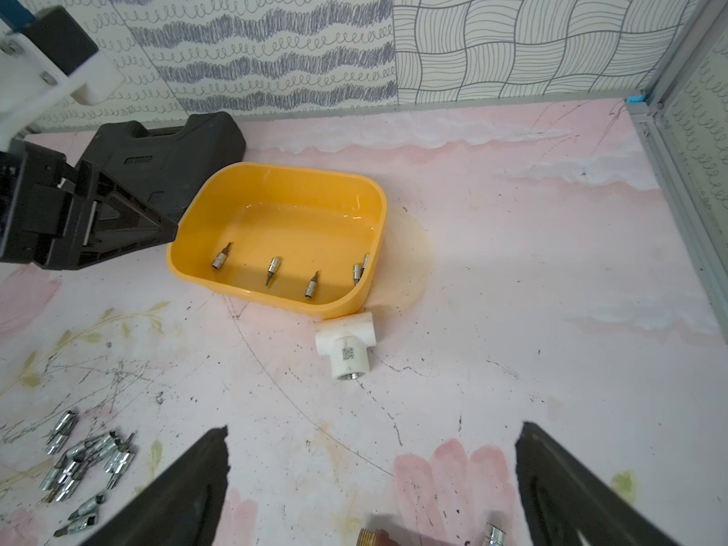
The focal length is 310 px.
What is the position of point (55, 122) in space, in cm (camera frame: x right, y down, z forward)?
(-65.3, -29.8, 64.9)

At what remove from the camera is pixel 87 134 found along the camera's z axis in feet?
2.001

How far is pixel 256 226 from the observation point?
1.409 feet

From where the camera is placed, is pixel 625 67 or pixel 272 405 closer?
pixel 272 405

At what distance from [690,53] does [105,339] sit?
84.1cm

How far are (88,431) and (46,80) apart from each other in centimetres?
32.8

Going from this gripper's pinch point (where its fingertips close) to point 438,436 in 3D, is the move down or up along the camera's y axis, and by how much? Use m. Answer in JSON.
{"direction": "down", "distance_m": 0.093}

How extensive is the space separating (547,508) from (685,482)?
291 mm

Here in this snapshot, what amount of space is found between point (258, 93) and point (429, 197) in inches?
14.44

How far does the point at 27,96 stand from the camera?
18.9cm

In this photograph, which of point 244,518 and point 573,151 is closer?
point 244,518

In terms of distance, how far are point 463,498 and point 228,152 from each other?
0.490 metres

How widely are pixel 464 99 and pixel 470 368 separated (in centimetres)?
41.6

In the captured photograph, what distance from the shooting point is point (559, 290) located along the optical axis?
0.327 m

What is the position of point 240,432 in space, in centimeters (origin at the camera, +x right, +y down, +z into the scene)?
(-12.6, 15.1, 31.7)

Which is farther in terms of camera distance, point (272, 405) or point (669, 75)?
point (669, 75)

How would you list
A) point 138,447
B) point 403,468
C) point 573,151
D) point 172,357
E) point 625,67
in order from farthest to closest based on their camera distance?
point 625,67, point 573,151, point 172,357, point 138,447, point 403,468

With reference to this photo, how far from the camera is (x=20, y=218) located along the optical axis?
6.86 inches

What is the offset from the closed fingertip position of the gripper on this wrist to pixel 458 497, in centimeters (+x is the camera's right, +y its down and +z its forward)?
(7.9, 13.1, 16.9)

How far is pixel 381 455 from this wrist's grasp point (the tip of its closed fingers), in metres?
0.221

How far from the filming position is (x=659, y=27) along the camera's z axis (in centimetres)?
39.5

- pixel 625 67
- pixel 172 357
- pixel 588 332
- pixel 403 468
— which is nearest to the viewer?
pixel 403 468

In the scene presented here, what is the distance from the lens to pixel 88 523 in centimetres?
29.7

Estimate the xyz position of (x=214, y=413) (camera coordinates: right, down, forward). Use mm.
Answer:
(-158, 138, 329)

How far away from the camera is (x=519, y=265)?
1.138 ft

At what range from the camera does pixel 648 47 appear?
0.416 metres

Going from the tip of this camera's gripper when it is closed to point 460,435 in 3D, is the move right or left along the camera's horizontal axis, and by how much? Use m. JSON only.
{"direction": "right", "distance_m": 0.087}
